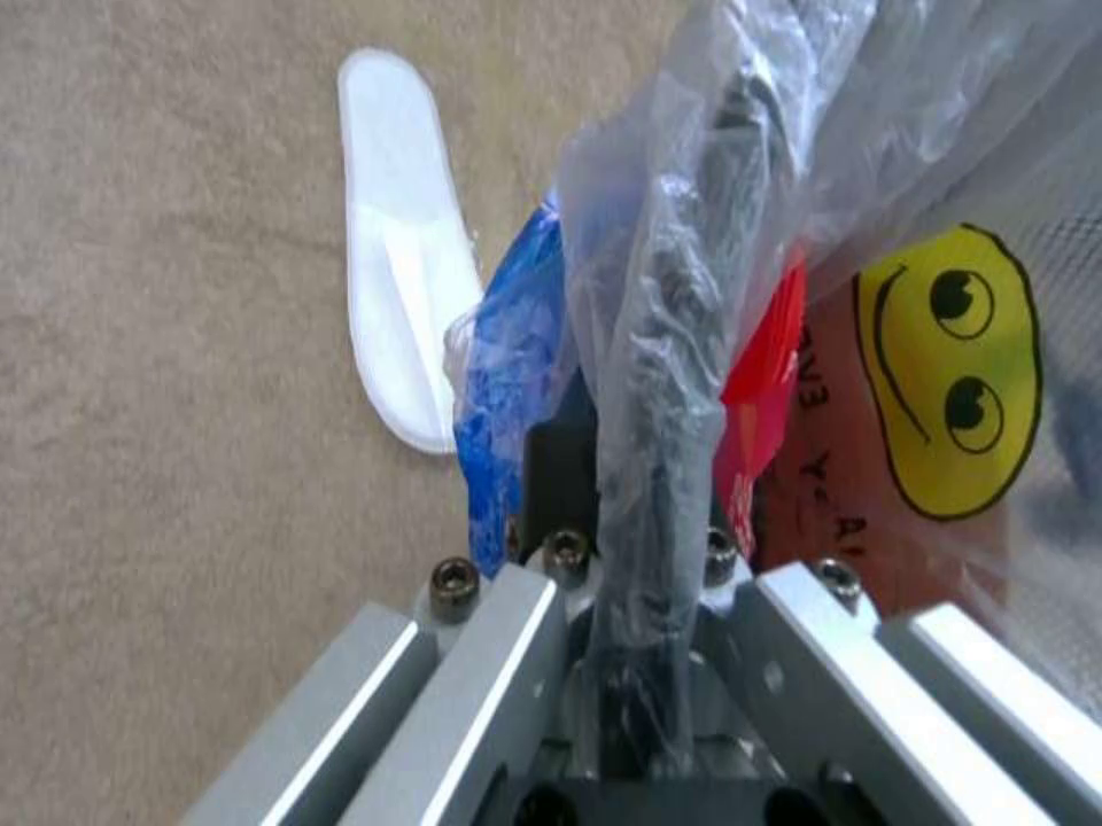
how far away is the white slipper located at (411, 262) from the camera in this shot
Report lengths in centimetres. Estimated at 42.2 centimetres.
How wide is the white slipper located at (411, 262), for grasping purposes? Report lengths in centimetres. Roughly 9.5 centimetres.
